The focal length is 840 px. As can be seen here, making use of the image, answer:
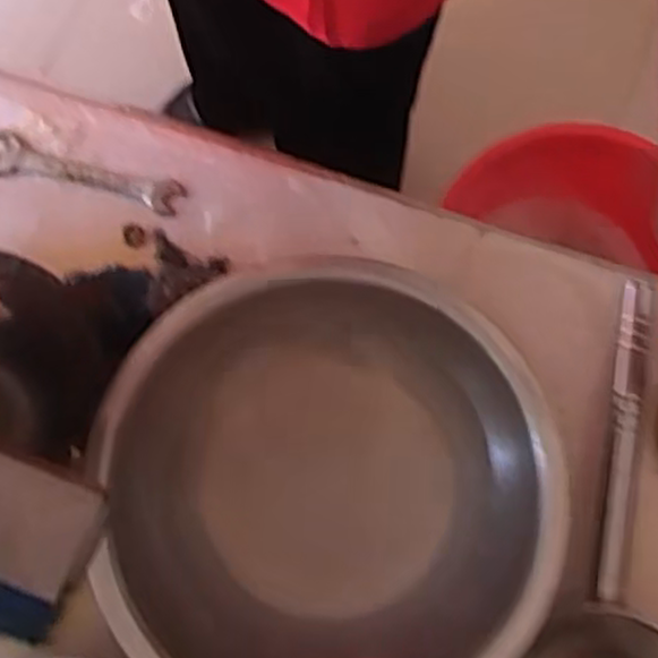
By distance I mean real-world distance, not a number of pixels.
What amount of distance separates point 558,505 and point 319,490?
0.177m

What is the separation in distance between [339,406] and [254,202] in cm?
18.0

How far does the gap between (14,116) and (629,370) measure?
1.727 ft

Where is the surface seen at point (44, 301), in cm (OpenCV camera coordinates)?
(-20.3, -2.0, 61.7)

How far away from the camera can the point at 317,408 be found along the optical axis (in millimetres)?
638

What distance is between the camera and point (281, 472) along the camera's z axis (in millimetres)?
633

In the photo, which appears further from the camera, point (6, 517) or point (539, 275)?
point (539, 275)

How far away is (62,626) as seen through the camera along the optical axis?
0.643m

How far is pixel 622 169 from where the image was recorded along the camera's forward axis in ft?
3.504

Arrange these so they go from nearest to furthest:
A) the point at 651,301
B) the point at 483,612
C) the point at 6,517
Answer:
the point at 6,517 → the point at 483,612 → the point at 651,301

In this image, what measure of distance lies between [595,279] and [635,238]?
445 mm

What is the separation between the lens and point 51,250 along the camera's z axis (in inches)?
26.74

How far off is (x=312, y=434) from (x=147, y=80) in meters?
0.866

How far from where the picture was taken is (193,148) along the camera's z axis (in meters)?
0.677

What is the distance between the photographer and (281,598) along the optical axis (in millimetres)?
623

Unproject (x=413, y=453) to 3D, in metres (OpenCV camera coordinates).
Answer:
(0.064, 0.094, 0.636)

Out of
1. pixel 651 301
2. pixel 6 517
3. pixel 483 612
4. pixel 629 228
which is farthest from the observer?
pixel 629 228

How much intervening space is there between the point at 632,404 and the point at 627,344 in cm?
4.5

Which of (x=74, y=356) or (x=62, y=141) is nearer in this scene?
(x=74, y=356)

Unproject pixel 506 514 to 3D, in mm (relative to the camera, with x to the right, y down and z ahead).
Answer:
(129, 134, 606)

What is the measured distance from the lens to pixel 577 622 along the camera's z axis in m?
0.585

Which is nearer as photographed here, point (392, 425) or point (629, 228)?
point (392, 425)

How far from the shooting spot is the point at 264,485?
0.630m
